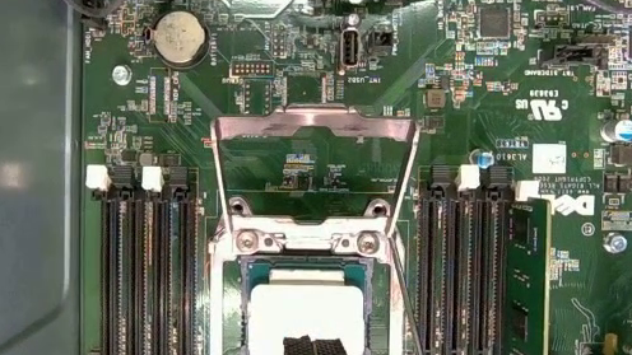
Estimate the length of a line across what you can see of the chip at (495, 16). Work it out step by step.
Actual span ≈ 1.2 cm
Opposite edges: (495, 5), (495, 37)
Span in the image = 37 - 5 = 32 px
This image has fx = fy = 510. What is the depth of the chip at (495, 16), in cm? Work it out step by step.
Depth = focal length · actual span / span in the image = 510 · 1.2 / 32 = 19.1 cm
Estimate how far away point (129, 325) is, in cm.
19.8
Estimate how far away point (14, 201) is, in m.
0.159
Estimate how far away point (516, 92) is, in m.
0.196
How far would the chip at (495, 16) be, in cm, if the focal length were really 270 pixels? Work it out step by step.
Depth = focal length · actual span / span in the image = 270 · 1.2 / 32 = 10.1 cm
